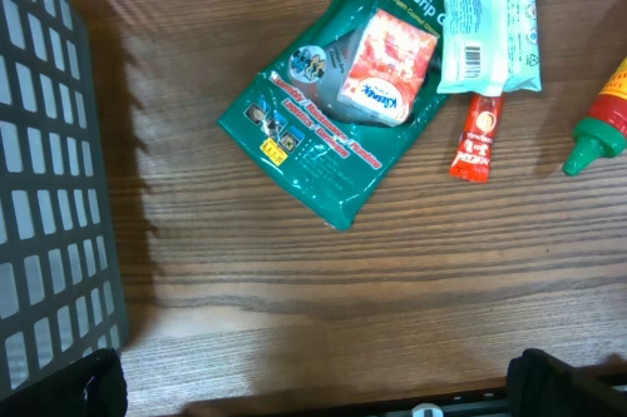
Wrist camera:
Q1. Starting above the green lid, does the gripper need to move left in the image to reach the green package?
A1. yes

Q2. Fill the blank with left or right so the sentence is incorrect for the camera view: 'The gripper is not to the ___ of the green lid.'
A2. left

